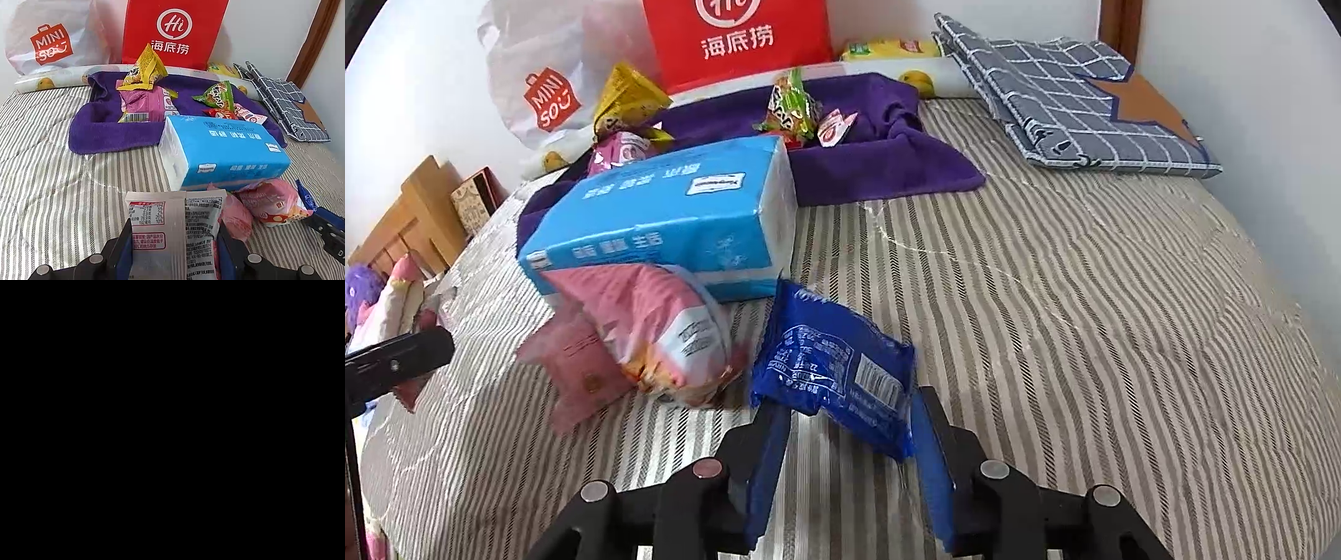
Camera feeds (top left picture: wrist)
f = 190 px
lens-to-yellow packet at pixel (144, 71) distance: 10.2 inches.
lens-to-purple towel at pixel (114, 135) distance: 8.8 inches.
lens-to-striped bed cover at pixel (41, 192) distance: 6.5 inches.
lens-to-silver snack packet at pixel (159, 238) distance: 3.4 inches.
